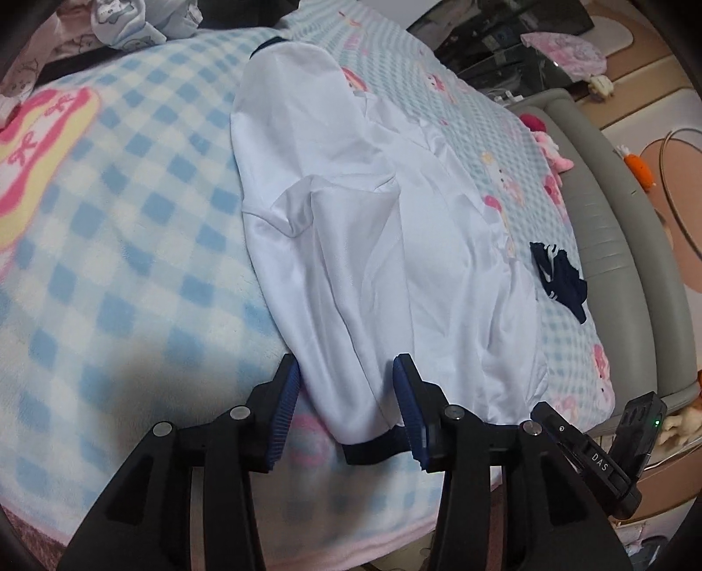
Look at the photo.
Which one is less deep in the scene, the white shirt near <373, 242> or the blue checked blanket near <130, 220>?
blue checked blanket
Which one is less deep in the scene, point <481, 278> or point <358, 512>?
point <358, 512>
Which one is less deep in the scene, point <543, 195> or point <180, 362>?
point <180, 362>
Which one is less deep in the scene, point <161, 431> or point <268, 372>?
point <161, 431>
Distance from point <180, 362> to the white shirt near <373, 242>? [mm] Roughly is fine. Just the number.
100
What's the z-distance of point <495, 158> from the camera? [mm] Roughly is fine. Just the number.
567
I need the actual distance from the blue checked blanket near <130, 220> to point <358, 512>, not the on-screen one. [mm] Roughly is fine. Just the number.
187
